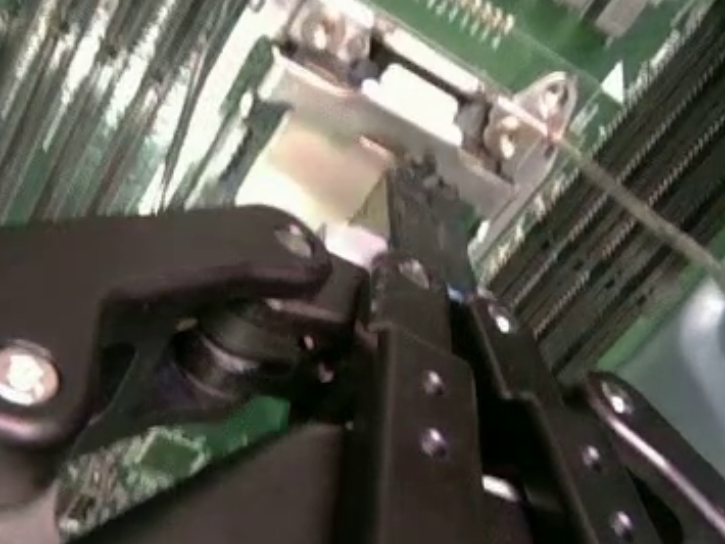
- Estimate the distance from the camera to the point at (45, 234).
- Roughly 8.9 cm
- Estimate the distance from the camera to the point at (27, 152).
- Roughly 17.3 cm
- Estimate the distance from the camera to the point at (615, 514).
- Roughly 8.9 cm
- Estimate the distance from the camera to the point at (78, 273).
- Roughly 8.6 cm
- Estimate the distance from the camera to the point at (348, 111).
- Roughly 16.8 cm
- Estimate the distance from the camera to the point at (709, 491).
- Roughly 11.0 cm
- the depth at the point at (7, 15)?
- Roughly 15.8 cm
- How far is the point at (348, 111) away from the point at (78, 273)?
- Roughly 9.3 cm
